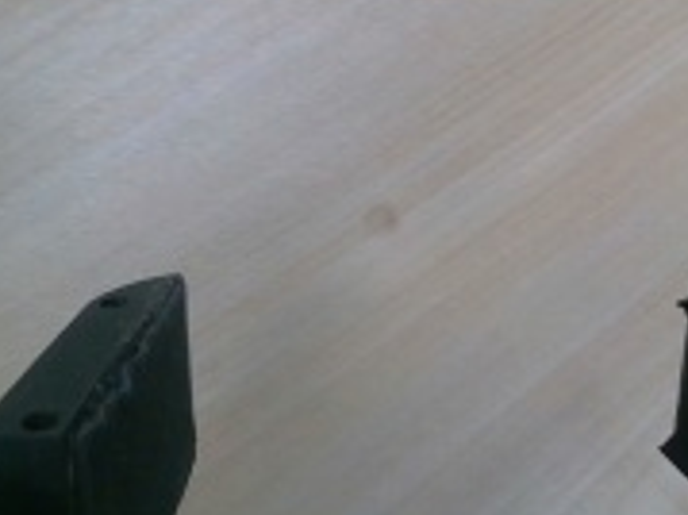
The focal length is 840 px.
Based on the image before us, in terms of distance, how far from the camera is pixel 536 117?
165 mm

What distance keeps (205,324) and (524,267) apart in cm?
6.2

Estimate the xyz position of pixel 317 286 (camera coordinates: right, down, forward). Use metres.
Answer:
(-0.005, 0.005, 0.150)

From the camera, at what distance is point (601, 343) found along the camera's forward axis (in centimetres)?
16.3

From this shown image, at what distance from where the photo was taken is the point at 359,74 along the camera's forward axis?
0.156m

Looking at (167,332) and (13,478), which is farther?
(167,332)

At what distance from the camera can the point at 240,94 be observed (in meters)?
0.150

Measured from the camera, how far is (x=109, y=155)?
0.470 ft

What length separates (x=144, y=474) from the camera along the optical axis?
3.29 inches

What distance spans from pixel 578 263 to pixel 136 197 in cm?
8.5

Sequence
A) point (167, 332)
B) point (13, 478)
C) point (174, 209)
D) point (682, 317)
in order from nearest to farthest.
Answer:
1. point (13, 478)
2. point (167, 332)
3. point (174, 209)
4. point (682, 317)

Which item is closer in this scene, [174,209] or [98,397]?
[98,397]

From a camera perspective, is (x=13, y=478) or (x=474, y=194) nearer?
(x=13, y=478)

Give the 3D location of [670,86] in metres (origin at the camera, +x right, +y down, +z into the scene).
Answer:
(0.068, -0.036, 0.174)

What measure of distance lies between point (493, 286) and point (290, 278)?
39mm

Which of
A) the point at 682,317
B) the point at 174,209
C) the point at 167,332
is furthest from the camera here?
the point at 682,317

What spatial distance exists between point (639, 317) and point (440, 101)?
0.059 m

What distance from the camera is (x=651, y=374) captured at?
16.5 cm

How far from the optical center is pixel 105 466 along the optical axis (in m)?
0.074

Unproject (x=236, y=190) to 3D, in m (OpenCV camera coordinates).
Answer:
(-0.019, -0.012, 0.148)

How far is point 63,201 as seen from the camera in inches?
5.53

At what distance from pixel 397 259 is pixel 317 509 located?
0.047 metres

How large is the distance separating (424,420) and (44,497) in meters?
0.093
